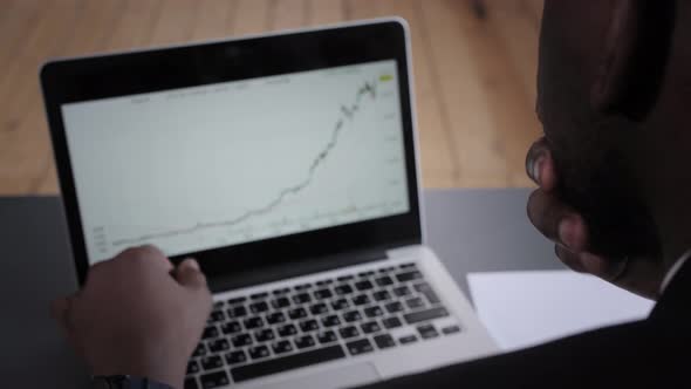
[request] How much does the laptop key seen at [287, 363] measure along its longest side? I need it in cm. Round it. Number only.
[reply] 10
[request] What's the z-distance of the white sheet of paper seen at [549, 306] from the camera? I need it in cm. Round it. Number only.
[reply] 120
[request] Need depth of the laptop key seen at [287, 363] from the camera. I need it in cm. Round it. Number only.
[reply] 113
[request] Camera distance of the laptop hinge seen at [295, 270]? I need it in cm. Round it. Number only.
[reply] 124
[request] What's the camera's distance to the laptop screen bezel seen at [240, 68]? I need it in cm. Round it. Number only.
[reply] 121
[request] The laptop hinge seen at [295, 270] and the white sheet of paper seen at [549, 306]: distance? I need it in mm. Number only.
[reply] 234
